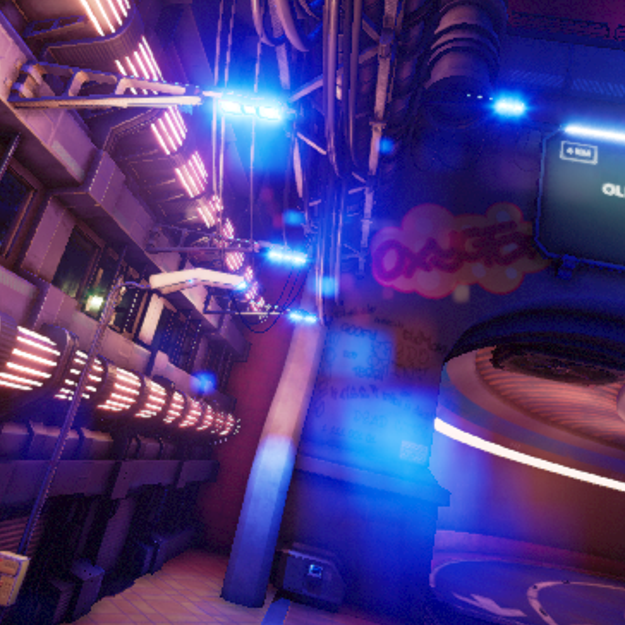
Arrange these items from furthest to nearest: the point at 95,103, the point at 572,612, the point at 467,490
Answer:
the point at 467,490
the point at 572,612
the point at 95,103

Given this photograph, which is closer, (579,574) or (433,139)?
(433,139)

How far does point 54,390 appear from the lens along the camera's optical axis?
7.89 metres

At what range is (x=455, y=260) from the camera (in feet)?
71.2

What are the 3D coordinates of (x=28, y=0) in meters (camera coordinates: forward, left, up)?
(6.49, 3.60, 3.96)

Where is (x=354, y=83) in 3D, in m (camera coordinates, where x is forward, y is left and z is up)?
(8.32, -0.66, 3.66)

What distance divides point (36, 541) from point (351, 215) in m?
10.9

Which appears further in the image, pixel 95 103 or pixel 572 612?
pixel 572 612

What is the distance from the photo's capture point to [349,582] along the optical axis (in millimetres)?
17617

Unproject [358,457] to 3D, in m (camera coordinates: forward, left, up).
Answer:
(19.95, -1.58, -4.91)

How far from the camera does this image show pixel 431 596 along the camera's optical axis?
21683 millimetres

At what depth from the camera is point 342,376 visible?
68.3 feet

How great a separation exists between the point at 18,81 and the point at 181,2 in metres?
5.16

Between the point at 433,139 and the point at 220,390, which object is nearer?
the point at 220,390

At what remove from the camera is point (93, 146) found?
8262 mm

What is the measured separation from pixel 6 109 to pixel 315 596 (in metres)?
15.6

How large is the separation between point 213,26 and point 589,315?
19.1 m

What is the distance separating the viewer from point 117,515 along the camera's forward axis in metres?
14.6

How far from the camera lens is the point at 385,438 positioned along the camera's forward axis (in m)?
20.2

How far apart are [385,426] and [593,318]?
1048cm

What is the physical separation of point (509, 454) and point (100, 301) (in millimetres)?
47461

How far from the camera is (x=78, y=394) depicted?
7664 millimetres

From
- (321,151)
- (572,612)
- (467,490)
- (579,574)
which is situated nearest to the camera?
(321,151)
